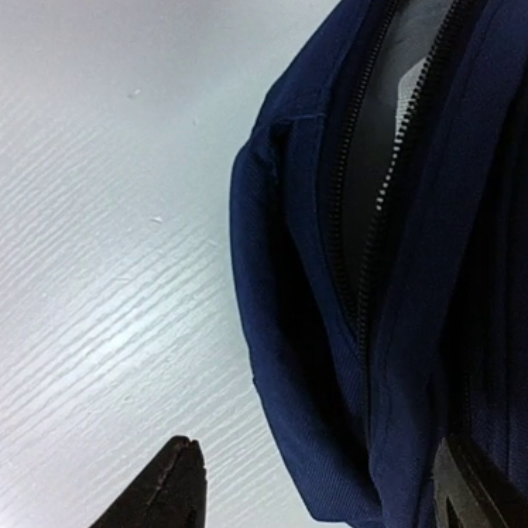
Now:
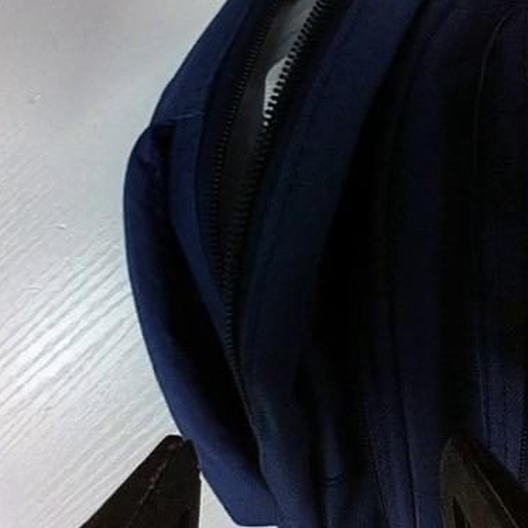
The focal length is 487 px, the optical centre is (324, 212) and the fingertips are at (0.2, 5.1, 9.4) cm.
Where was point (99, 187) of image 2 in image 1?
[196, 182]
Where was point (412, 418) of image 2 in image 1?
[515, 418]
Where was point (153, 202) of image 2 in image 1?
[267, 199]
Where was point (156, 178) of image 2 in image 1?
[271, 175]
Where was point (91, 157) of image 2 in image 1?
[188, 154]
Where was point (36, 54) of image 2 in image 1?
[134, 50]
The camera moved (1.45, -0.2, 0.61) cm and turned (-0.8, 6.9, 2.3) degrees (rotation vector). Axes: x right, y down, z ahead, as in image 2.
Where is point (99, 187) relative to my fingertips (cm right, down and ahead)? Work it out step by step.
Same point in image 1: (196, 182)
Lens distortion: too large to triangulate
Estimated depth ≈ 18.3 cm
Right of the camera ≈ -9.1 cm
Down from the camera ≈ -1.0 cm
From the fingertips = (right, down, depth) - fingertips = (-9.1, -1.0, 18.3) - (0.2, 5.1, 9.4) = (-9.3, -6.1, 8.9) cm
Between the fingers? no
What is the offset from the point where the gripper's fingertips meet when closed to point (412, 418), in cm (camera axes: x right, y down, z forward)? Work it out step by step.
Same point in image 1: (515, 418)
Lens distortion: too large to triangulate
Estimated depth ≈ 11.2 cm
Right of the camera ≈ 2.2 cm
Down from the camera ≈ 5.1 cm
From the fingertips = (right, down, depth) - fingertips = (2.2, 5.1, 11.2) - (0.2, 5.1, 9.4) = (2.0, 0.0, 1.8) cm
Between the fingers? no
